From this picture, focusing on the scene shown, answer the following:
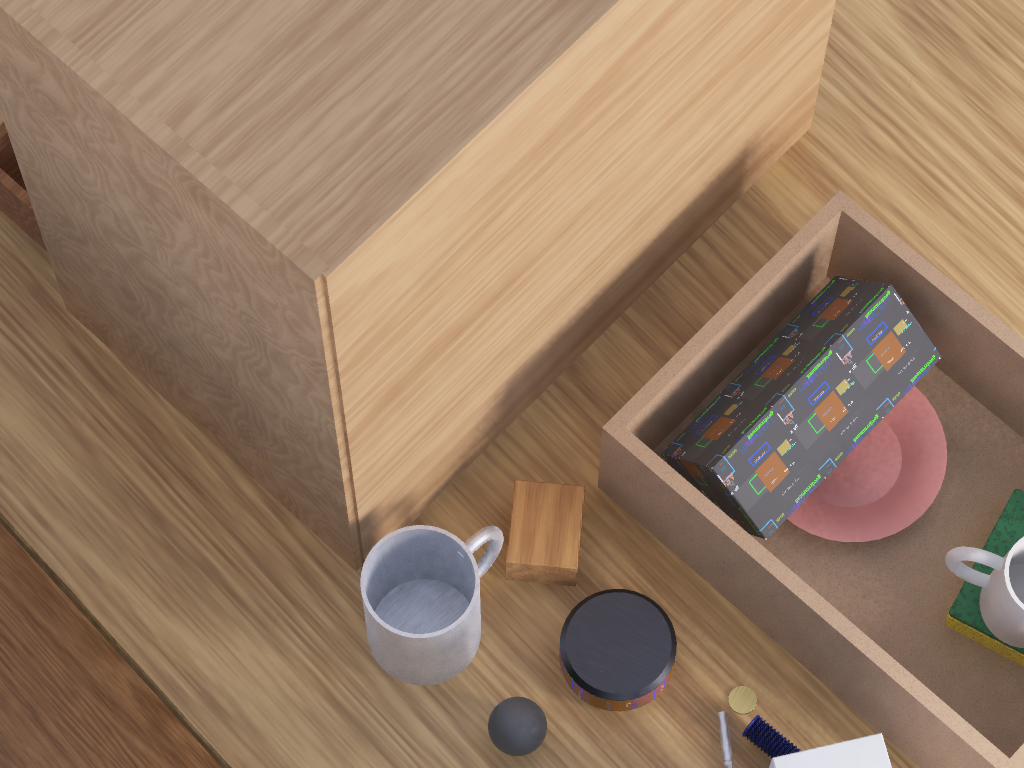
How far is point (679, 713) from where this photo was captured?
2.21 meters

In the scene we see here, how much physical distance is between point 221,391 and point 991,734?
610mm

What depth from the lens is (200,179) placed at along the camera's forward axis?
179.9 centimetres

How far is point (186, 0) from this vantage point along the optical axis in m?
1.85

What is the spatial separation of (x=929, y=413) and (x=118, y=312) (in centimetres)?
61.0

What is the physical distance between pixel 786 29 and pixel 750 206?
0.772ft

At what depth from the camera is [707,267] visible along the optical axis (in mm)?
2348

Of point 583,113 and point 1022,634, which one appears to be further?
point 1022,634

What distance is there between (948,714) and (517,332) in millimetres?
402

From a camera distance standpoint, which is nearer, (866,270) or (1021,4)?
(866,270)

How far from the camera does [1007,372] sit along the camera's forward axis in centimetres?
222.5

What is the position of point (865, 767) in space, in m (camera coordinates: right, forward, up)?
(0.233, 1.991, -0.252)

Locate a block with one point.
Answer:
(545,532)

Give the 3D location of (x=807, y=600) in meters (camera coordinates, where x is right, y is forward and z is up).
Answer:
(0.207, 2.117, -0.151)

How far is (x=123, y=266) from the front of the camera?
6.871ft

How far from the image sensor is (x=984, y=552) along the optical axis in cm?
213.6

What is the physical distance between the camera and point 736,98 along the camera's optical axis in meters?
2.18

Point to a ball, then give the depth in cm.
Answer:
(517, 726), 216.2 cm

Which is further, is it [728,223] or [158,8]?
[728,223]
